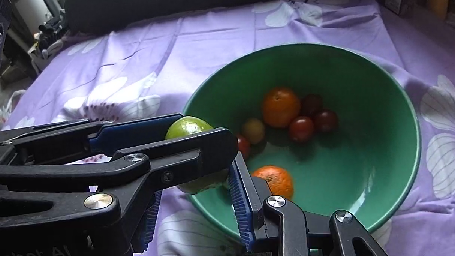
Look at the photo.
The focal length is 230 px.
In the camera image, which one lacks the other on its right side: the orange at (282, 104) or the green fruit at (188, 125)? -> the orange
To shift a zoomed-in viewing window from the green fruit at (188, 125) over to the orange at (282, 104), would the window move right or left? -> right
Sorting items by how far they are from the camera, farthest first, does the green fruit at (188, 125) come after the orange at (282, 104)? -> yes
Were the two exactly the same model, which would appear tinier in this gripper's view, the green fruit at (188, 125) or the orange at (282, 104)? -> the orange
